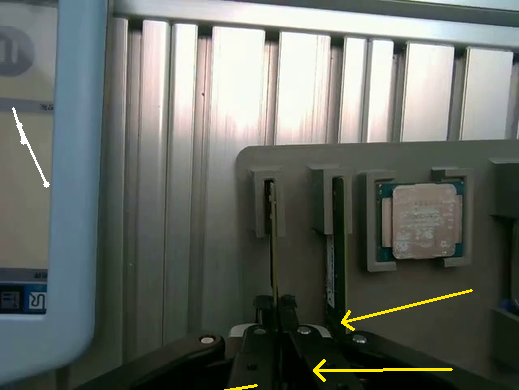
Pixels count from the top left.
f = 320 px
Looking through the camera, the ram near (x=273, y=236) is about 161 mm away.
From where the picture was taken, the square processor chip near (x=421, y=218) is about 182 mm away.
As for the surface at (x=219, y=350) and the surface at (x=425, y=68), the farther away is the surface at (x=425, y=68).
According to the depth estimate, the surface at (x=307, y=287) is 193 mm from the camera.
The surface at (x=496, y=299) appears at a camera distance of 203 mm.
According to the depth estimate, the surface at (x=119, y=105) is 186 mm from the camera.
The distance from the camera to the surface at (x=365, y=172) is 185 mm.
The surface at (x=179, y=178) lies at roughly 191 mm from the camera.
